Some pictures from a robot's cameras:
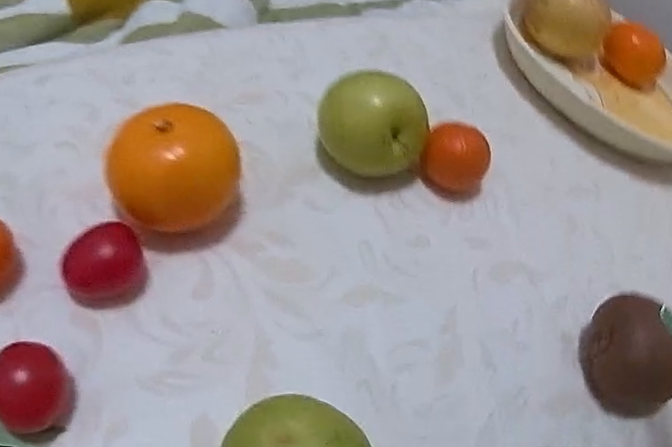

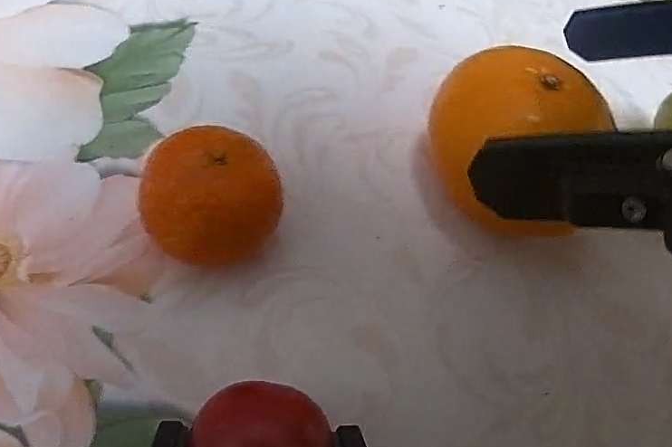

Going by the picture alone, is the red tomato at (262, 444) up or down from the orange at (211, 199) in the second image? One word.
down
